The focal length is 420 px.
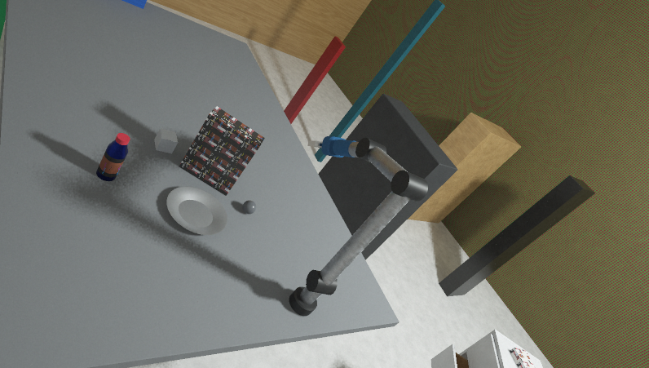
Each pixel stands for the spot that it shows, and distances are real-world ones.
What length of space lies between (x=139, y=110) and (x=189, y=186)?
0.35 meters

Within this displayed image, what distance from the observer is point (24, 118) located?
106.3 centimetres

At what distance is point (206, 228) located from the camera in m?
1.16

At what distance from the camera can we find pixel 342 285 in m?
1.34

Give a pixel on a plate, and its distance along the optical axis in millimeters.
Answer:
(196, 210), 1186 millimeters

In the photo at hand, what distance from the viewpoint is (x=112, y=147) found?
3.368 feet

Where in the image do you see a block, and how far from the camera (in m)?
(165, 140), 1.258 m

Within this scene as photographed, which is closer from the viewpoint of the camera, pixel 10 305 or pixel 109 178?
pixel 10 305

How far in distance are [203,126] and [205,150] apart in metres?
0.08

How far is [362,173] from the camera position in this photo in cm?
247.5

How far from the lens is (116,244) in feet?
3.17

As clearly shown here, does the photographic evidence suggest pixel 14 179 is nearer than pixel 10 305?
No

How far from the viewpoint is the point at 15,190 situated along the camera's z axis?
912 mm

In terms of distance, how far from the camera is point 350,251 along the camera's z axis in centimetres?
103.8

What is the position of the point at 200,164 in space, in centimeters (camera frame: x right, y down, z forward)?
(-36.8, -5.8, 126.5)

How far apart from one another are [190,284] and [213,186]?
372 mm

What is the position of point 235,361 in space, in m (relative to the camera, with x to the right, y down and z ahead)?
(-0.381, 0.759, 1.818)

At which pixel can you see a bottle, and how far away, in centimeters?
[113,157], 103.5 centimeters

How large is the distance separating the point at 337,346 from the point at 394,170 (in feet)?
4.97

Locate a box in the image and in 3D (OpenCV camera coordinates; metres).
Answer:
(221, 151), at (-0.300, -0.095, 1.234)

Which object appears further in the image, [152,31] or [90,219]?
[152,31]
